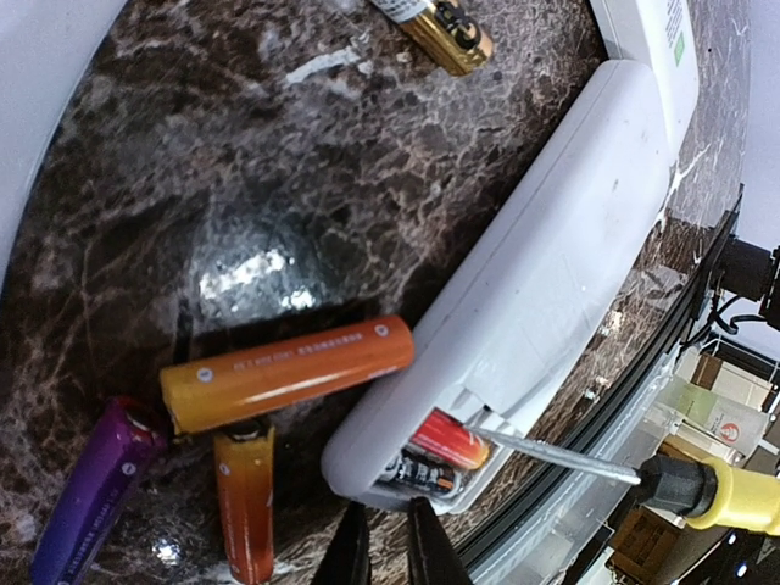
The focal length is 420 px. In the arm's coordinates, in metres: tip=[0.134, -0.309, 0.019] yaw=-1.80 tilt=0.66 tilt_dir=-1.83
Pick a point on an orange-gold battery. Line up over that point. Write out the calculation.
Orange-gold battery: pixel (221, 390)
Where the gripper would land: (367, 493)
Gap right in the picture ≈ -0.029 m
Gap up in the picture ≈ 0.054 m
Picture right, in the arm's axes = (cos(yaw), sin(yaw)) = (cos(-1.80), sin(-1.80)) = (-0.227, -0.974)
Picture up, in the arm's axes = (-sin(yaw), cos(yaw)) = (0.974, -0.227)
Move = gap right × picture right + gap up × picture up = -0.029 × (-0.227, -0.974) + 0.054 × (0.974, -0.227) = (0.059, 0.016) m
New position = tip + move = (0.134, -0.309) + (0.059, 0.016) = (0.193, -0.293) m
Length of the move = √(0.059² + 0.016²) = 0.061 m
Lined up already (within 0.02 m)? 0.061 ≥ 0.02, so no
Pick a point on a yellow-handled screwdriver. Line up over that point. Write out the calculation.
Yellow-handled screwdriver: pixel (711, 492)
Where the gripper would land: (367, 493)
Gap right in the picture ≈ 0.050 m
Gap up in the picture ≈ 0.014 m
Picture right, in the arm's axes = (cos(yaw), sin(yaw)) = (cos(-1.80), sin(-1.80)) = (-0.227, -0.974)
Picture up, in the arm's axes = (-sin(yaw), cos(yaw)) = (0.974, -0.227)
Move = gap right × picture right + gap up × picture up = 0.050 × (-0.227, -0.974) + 0.014 × (0.974, -0.227) = (0.002, -0.052) m
New position = tip + move = (0.134, -0.309) + (0.002, -0.052) = (0.136, -0.361) m
Length of the move = √(0.002² + (-0.052)²) = 0.052 m
Lined up already (within 0.02 m)? 0.052 ≥ 0.02, so no
